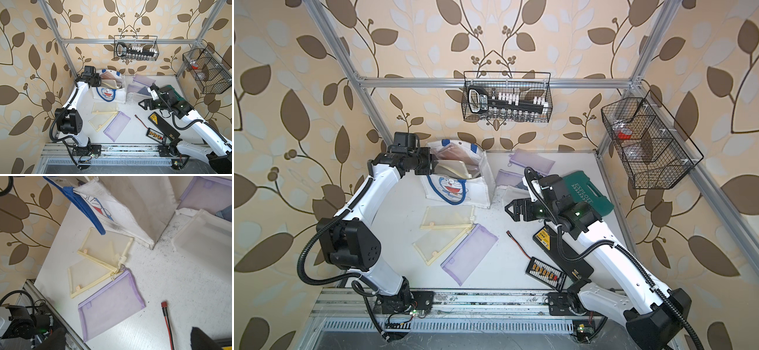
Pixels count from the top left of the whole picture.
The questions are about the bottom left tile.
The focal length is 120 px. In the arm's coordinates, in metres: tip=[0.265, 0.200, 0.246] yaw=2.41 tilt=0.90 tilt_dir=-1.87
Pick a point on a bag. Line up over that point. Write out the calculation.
Bag: at (136, 194)
Where the gripper would land: (172, 319)
Error right in the image ≈ -0.025 m
Error up in the image ≈ 0.228 m
Image right, in the arm's axes = (cos(yaw), sin(yaw)) = (cos(2.41), sin(2.41)) = (-0.744, 0.668)
Image up, in the arm's axes = (-sin(yaw), cos(yaw)) = (-0.668, -0.744)
Move = error right × image right + error up × image up = -0.025 × (-0.744, 0.668) + 0.228 × (-0.668, -0.744) = (-0.134, -0.186) m
Target = tip + move = (0.265, 0.200) + (-0.134, -0.186) = (0.131, 0.014) m
Distance to move = √((-0.134)² + (-0.186)²) = 0.229 m
Already lined up (within 0.02 m)? 0.229 ≥ 0.02, so no
